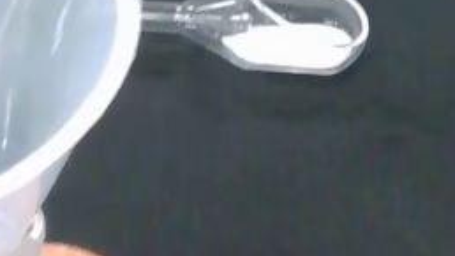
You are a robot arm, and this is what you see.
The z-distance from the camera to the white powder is 40.7 centimeters.
